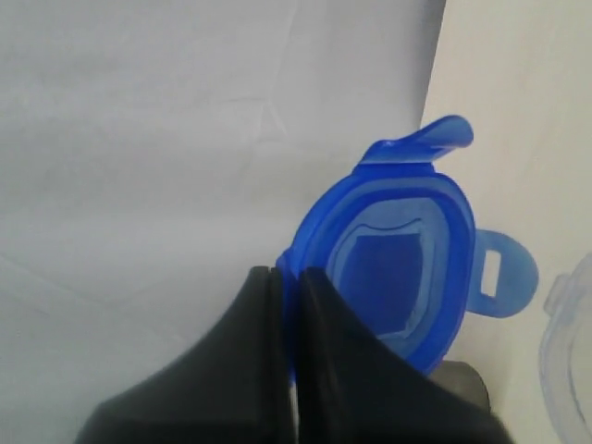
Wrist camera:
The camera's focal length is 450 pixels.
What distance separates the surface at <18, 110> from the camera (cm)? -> 42
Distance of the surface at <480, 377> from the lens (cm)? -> 40
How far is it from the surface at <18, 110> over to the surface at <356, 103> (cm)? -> 34
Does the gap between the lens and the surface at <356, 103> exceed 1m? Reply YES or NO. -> NO
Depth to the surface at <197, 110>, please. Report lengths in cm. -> 46
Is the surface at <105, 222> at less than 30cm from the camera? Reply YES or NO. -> NO
